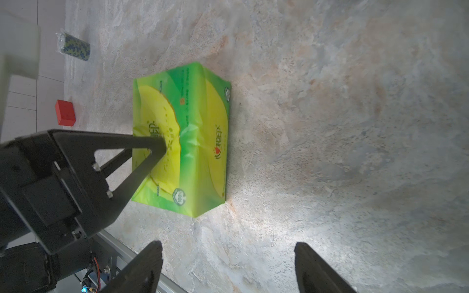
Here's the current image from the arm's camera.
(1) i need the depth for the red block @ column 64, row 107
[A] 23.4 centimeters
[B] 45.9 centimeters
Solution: B
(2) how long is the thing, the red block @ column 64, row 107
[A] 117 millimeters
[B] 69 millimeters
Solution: B
